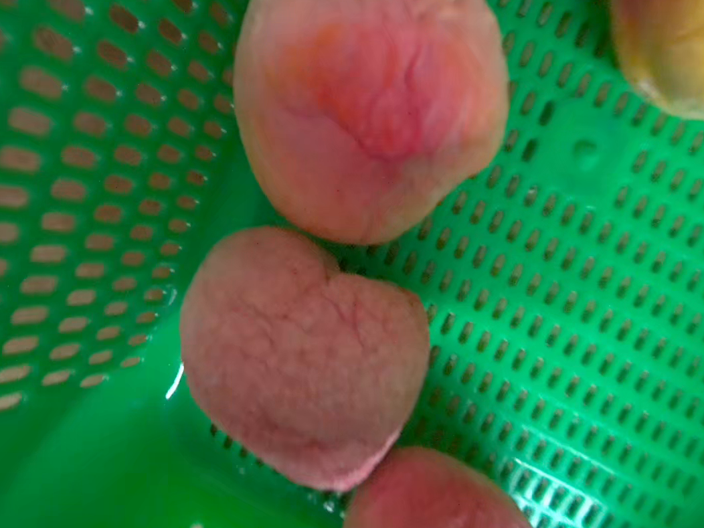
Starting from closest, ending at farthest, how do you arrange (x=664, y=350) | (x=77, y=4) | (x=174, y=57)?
1. (x=77, y=4)
2. (x=174, y=57)
3. (x=664, y=350)

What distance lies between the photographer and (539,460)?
144 mm

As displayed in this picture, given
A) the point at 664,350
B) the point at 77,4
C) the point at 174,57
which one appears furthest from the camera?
the point at 664,350

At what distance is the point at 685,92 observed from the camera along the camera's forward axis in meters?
0.101

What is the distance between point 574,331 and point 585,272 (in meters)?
0.018

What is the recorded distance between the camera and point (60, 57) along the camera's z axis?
0.296 ft

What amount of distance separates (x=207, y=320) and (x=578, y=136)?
118 mm

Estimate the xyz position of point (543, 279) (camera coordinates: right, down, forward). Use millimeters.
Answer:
(62, 5, 141)

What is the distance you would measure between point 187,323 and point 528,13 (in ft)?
0.414

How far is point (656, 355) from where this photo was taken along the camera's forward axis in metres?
0.138

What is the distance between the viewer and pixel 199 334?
101mm

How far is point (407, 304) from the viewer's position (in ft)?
0.345

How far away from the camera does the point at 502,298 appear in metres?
0.143

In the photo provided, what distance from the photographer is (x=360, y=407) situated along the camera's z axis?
3.74 inches

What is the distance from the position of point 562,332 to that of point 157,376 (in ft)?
0.435

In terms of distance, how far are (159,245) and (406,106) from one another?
0.083m

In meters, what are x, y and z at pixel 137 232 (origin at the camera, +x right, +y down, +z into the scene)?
(-0.055, -0.007, 0.124)

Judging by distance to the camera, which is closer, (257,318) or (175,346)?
(257,318)

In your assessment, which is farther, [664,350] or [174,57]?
[664,350]

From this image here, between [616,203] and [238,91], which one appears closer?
[238,91]

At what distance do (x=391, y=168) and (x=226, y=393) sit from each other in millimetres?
57

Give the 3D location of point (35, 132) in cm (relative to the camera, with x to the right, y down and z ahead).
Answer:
(-5.8, -2.2, 9.1)

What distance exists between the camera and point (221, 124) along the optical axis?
0.134 meters
